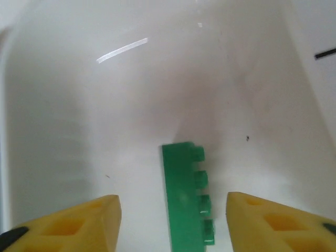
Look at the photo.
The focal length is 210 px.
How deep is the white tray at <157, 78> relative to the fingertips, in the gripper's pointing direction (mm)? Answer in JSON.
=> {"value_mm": 97}
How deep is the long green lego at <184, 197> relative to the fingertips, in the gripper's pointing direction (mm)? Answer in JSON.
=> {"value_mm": 28}
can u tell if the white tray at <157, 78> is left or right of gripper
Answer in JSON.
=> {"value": "left"}
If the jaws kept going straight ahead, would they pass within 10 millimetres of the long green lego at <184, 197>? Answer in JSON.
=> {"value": false}
